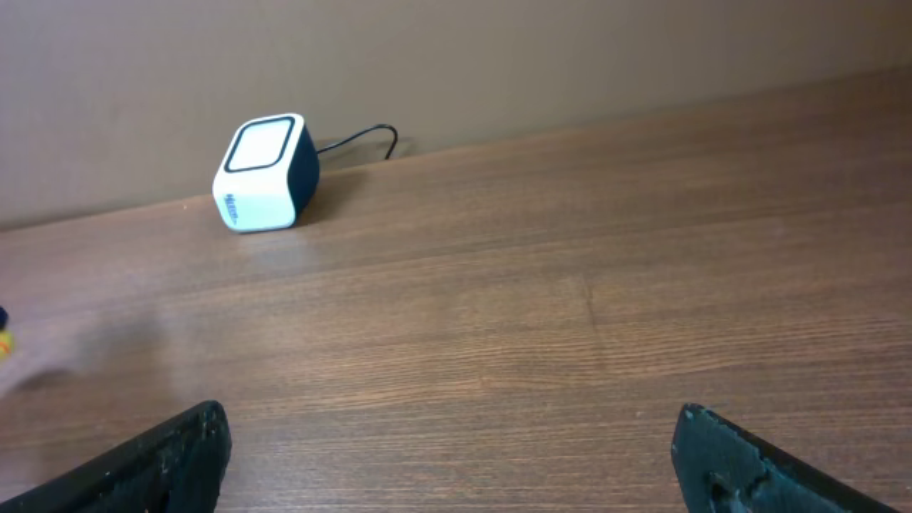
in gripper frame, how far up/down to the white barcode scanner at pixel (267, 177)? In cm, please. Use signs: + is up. -5.3
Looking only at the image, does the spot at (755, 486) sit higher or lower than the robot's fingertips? lower
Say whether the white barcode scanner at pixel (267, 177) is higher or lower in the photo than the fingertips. higher
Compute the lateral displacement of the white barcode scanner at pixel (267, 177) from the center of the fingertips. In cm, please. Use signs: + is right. -19.3
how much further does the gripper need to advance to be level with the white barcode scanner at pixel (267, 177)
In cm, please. 39.3
